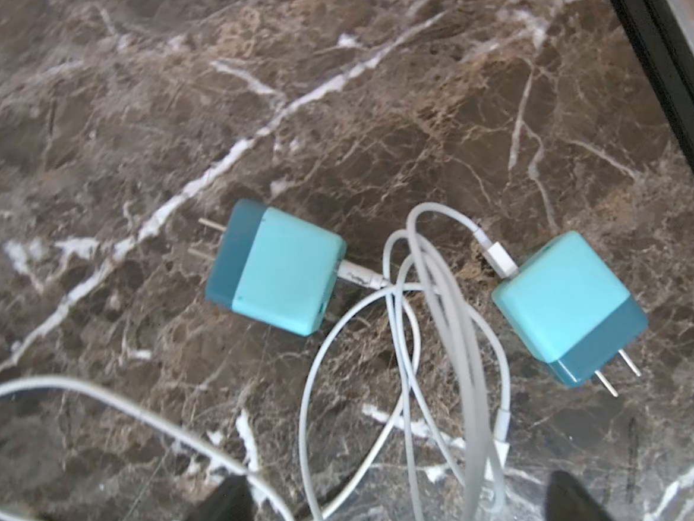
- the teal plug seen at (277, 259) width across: 1.8 inches
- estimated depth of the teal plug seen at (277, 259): 6.2 inches
